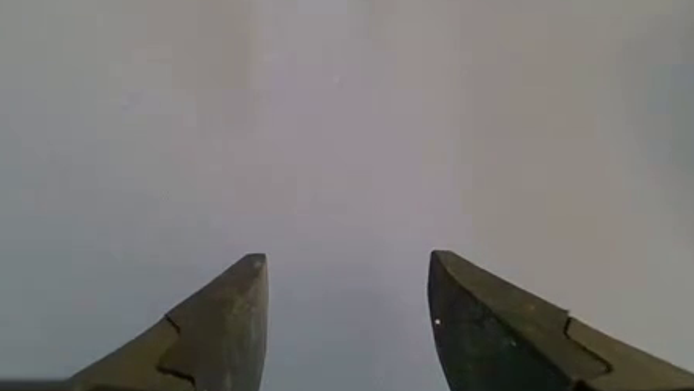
Now determine: point 38,116 or point 244,293, which is farther from the camera?
Point 38,116
What's the distance to point 224,102 from the camera position?
Approx. 14.9 cm
I want to know how far point 38,116 is from point 666,91.
Approx. 20.3 cm
Let me know the depth of point 8,218.
Approx. 12.8 cm
Measure the straight-line distance from point 379,91 to point 294,251.
Approx. 5.7 cm
camera to point 379,91 distance pls
Approx. 16.1 cm
what is distance of point 294,251 to the camera
Approx. 14.2 cm
